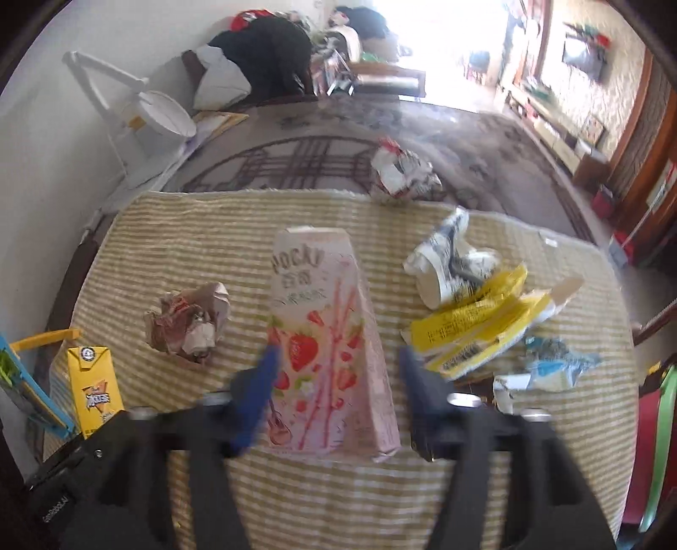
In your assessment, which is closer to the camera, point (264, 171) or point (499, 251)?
point (499, 251)

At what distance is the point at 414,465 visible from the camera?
14.5cm

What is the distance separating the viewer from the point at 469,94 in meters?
2.470

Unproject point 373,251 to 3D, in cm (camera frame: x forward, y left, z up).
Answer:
(24.0, -3.2, 3.1)

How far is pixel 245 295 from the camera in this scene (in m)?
0.223

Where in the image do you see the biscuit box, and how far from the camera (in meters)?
(326, 338), 0.108 meters

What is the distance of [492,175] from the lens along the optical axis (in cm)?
30.4

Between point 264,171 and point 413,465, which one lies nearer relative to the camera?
point 413,465

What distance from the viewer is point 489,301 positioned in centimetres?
16.9

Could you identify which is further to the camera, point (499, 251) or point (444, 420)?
point (499, 251)

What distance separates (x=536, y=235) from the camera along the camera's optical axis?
0.243 m

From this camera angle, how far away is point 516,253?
9.07 inches

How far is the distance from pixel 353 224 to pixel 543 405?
0.829 feet

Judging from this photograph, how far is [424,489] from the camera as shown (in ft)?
0.440

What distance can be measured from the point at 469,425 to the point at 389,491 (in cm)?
12.9

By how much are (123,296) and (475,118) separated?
690 millimetres

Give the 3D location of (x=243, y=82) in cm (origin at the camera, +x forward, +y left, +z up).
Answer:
(46.9, 23.8, 50.6)

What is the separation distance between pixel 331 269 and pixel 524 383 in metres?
0.157

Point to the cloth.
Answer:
(177, 245)

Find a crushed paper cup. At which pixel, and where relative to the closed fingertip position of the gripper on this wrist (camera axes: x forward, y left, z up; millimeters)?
[448, 270], offset (49, -78, 47)
